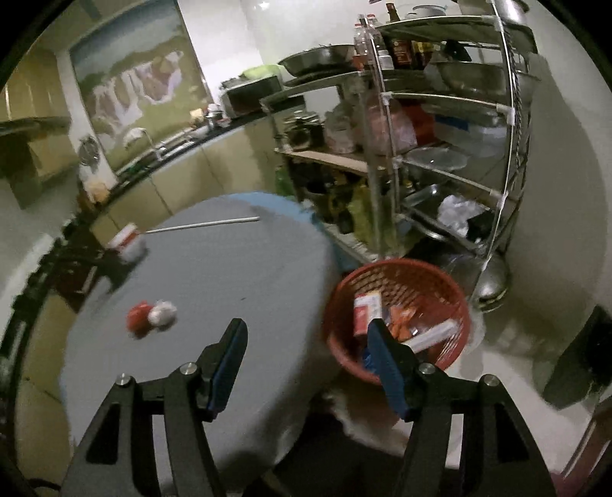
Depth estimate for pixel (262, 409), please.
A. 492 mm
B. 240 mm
B

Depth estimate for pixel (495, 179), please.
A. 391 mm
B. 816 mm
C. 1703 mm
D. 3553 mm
A

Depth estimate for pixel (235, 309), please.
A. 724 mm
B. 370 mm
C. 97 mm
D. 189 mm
B

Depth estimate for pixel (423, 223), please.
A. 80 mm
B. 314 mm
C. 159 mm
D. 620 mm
D

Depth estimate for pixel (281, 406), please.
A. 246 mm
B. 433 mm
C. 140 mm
A

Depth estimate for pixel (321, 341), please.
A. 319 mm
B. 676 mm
A

